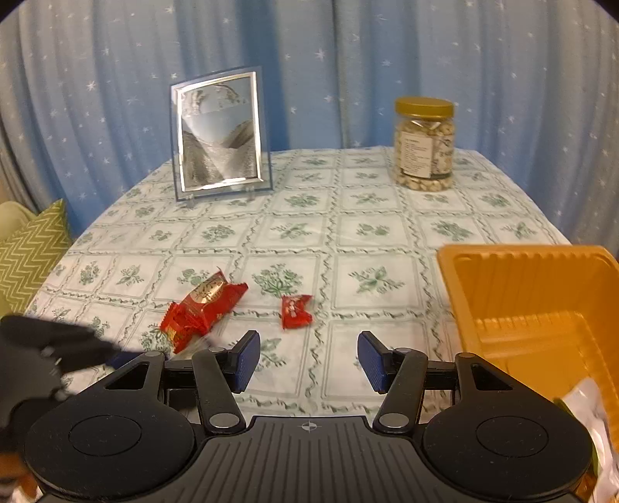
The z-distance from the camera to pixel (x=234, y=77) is 38.5 centimetres.
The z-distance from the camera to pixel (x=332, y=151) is 60.3 centimetres.
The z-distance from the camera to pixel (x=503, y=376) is 6.8 centimetres.
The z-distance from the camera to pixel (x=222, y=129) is 41.3 centimetres.
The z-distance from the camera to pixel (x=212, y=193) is 44.6 centimetres.
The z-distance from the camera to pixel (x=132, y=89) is 58.1 centimetres.
